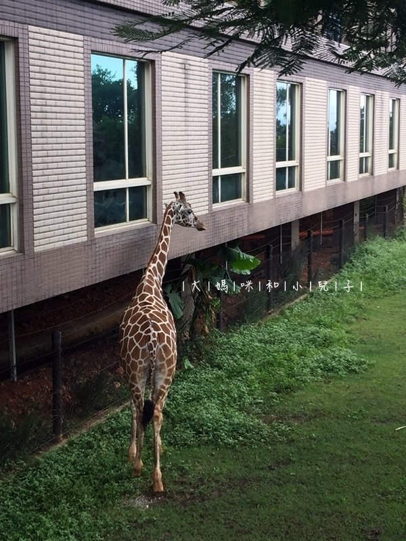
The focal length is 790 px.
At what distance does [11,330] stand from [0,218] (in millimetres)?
2133

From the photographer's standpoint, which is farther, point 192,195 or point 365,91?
point 365,91

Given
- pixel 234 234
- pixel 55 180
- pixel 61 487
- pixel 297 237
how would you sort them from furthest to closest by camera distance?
pixel 297 237 → pixel 234 234 → pixel 55 180 → pixel 61 487

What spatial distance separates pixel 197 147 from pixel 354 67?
5.78 meters

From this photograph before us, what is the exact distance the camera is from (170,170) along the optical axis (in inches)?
424

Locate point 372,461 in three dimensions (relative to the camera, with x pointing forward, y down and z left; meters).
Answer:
(7.96, 1.92, -1.70)

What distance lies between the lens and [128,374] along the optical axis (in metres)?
7.70

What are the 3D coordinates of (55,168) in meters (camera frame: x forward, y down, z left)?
(8.34, -1.08, 1.55)

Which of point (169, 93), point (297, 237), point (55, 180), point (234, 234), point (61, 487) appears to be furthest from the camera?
point (297, 237)

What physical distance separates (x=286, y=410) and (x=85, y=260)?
3.00m

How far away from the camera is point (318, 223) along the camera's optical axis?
22172mm

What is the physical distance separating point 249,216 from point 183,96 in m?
3.03

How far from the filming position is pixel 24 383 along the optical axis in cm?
987

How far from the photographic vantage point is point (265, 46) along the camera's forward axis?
4.77 m

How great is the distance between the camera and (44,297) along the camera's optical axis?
8.21 meters

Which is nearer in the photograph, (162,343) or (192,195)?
(162,343)

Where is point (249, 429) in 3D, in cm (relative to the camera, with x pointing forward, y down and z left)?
(870, 175, -51)

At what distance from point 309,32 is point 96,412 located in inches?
228

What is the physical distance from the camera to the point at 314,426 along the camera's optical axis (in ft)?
29.5

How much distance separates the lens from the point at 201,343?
11539mm

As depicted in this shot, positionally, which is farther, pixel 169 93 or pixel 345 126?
pixel 345 126

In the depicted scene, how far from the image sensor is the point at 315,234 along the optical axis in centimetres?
2175

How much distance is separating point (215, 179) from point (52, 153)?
4.55 meters
